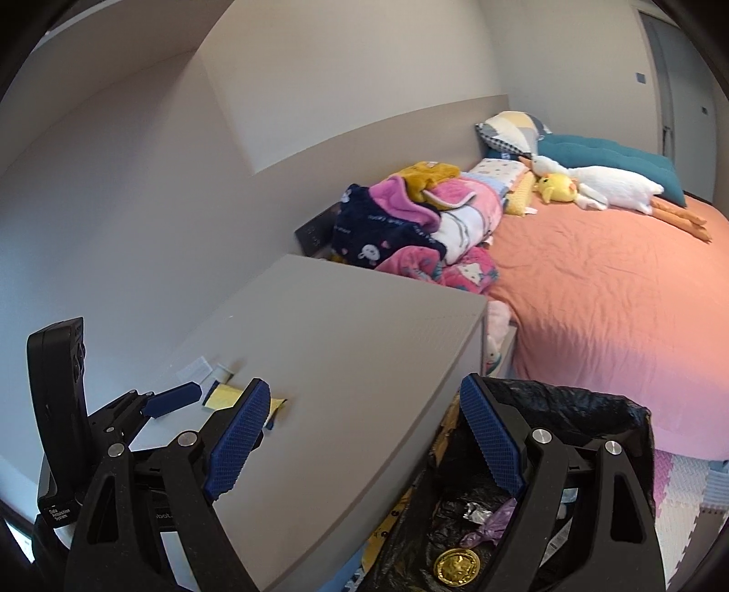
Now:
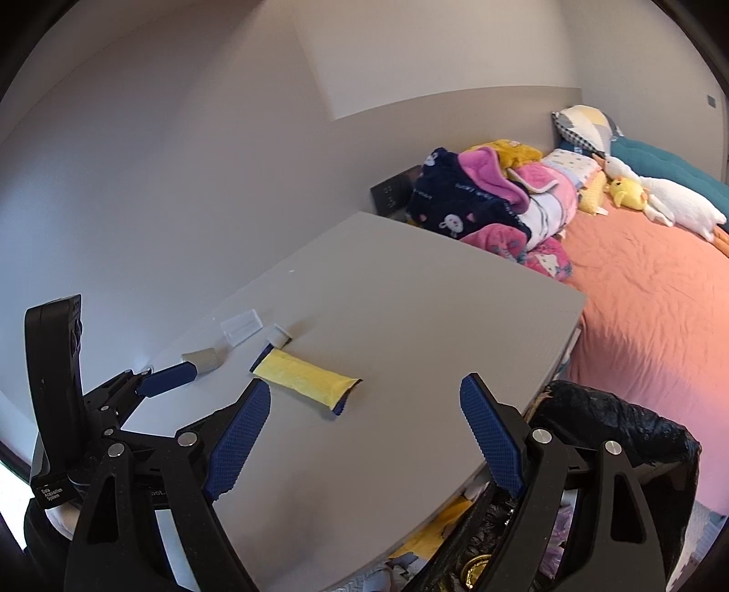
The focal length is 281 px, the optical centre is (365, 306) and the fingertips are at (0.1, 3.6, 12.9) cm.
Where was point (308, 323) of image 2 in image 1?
[245, 360]
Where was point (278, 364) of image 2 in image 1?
[223, 396]
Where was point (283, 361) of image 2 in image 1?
[227, 393]
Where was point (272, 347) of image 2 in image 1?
[218, 383]
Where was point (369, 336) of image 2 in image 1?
[293, 363]
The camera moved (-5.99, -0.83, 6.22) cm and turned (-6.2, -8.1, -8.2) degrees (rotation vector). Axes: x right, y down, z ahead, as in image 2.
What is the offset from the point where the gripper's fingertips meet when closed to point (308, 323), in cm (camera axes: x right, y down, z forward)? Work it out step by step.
Same point in image 1: (245, 360)
Lens distortion: too large to triangulate
Depth ≈ 38.6 cm
Right of the camera ≈ -8.0 cm
Down from the camera ≈ 2.4 cm
Offset = (right, down, depth) − fingertips = (-8.0, 2.4, 38.6) − (0.1, 3.6, 12.9) = (-8.1, -1.2, 25.7) cm
Would the fingertips close on that exact spot? no
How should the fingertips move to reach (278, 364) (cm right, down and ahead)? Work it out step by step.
Same point in image 1: (223, 396)
Lens distortion: too large to triangulate
Depth ≈ 32.3 cm
Right of the camera ≈ -10.6 cm
Down from the camera ≈ 7.0 cm
Offset = (right, down, depth) − fingertips = (-10.6, 7.0, 32.3) − (0.1, 3.6, 12.9) = (-10.7, 3.4, 19.4) cm
Would the fingertips close on that exact spot? no
